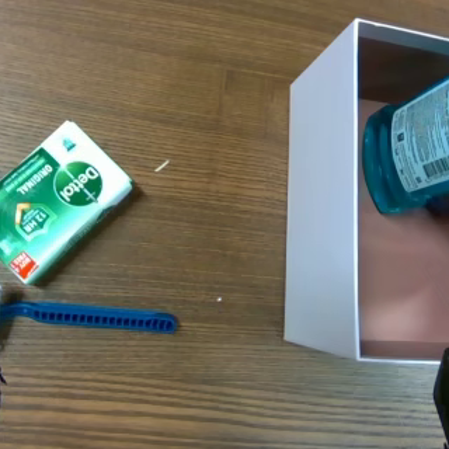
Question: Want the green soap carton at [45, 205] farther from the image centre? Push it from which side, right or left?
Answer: right

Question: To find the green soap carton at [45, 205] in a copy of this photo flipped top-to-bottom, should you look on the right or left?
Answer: left

